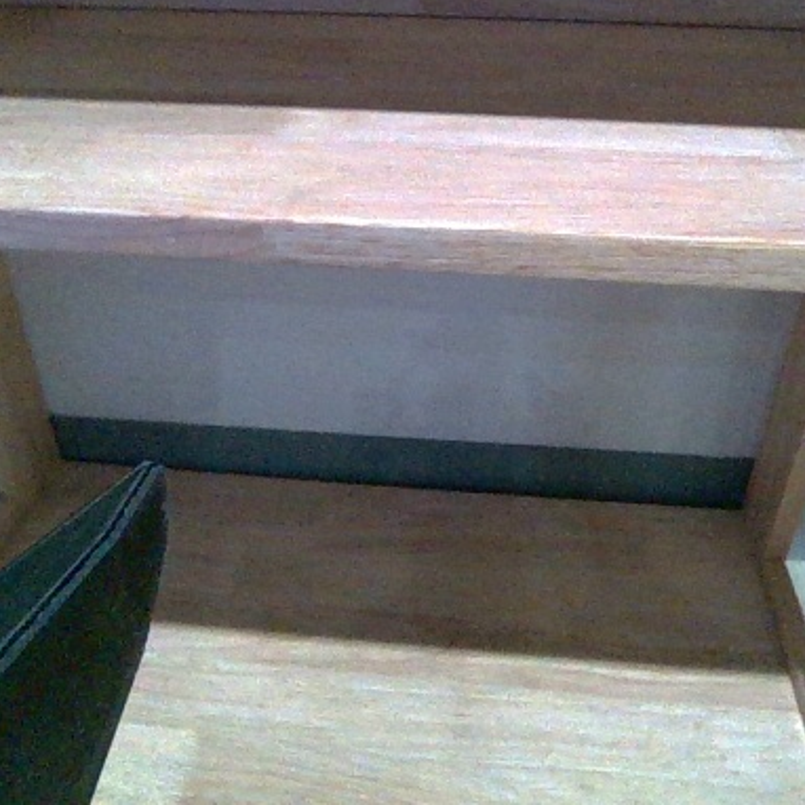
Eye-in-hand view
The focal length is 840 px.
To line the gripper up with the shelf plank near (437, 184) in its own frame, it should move 0.8 cm left and 4.2 cm down.
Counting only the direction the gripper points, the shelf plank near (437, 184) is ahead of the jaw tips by 20.5 cm.
